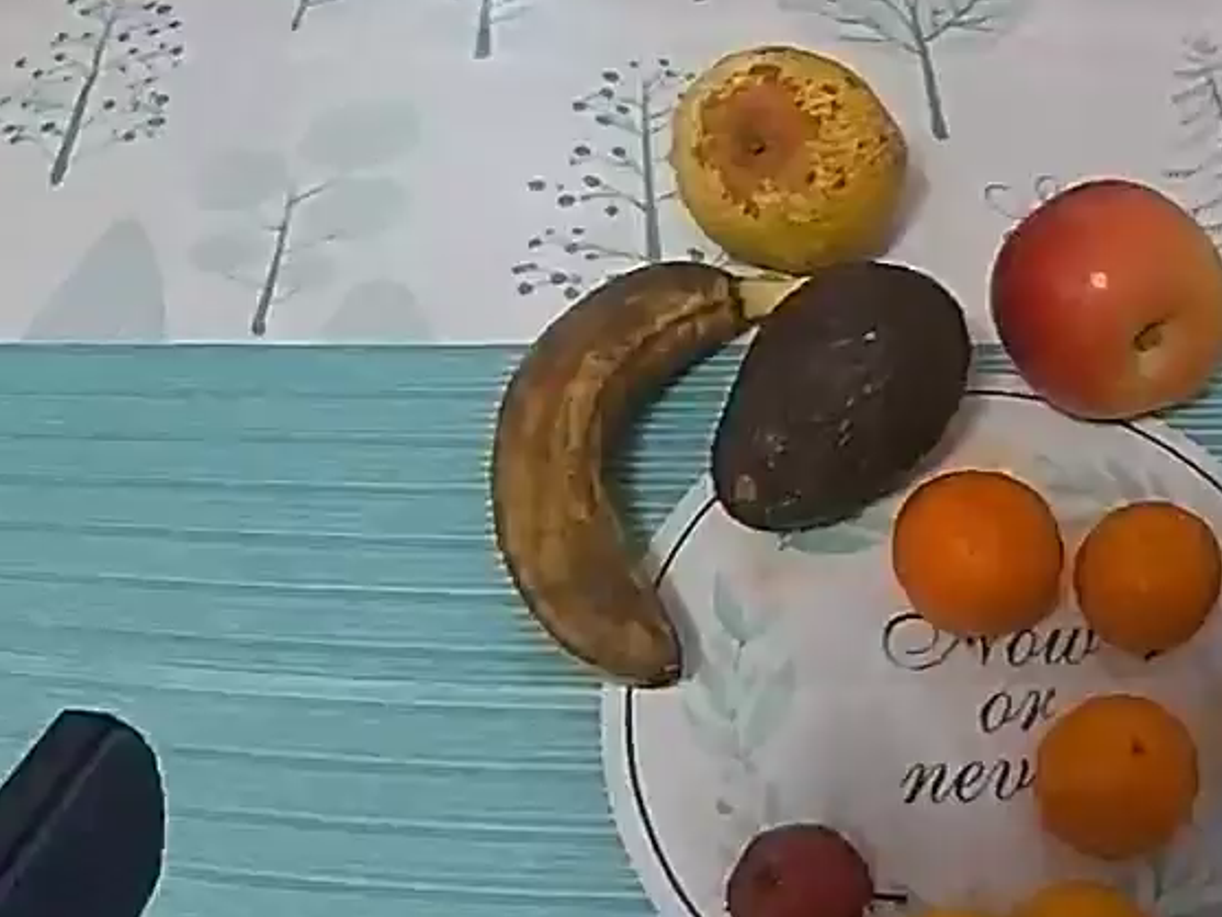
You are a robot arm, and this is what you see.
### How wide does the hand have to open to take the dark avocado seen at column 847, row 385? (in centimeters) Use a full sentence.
A gripper closing on the dark avocado seen at column 847, row 385 needs an opening of about 5.6 centimeters.

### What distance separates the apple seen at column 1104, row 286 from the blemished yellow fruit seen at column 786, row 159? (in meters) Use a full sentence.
The blemished yellow fruit seen at column 786, row 159 lies at a distance from the apple seen at column 1104, row 286 of about 0.100 meters.

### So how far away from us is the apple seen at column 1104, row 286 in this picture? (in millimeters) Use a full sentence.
The apple seen at column 1104, row 286 lies at roughly 356 millimeters from the camera.

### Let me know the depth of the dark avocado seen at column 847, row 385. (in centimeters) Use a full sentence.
Along the camera's viewing axis, the dark avocado seen at column 847, row 385 is 34.7 centimeters out.

